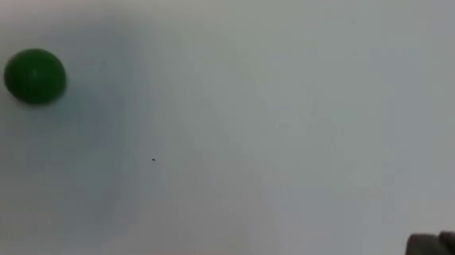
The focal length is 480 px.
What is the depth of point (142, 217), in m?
0.362
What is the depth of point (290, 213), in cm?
36.4
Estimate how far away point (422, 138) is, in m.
0.390
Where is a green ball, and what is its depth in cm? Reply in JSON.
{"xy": [34, 73], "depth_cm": 37.0}
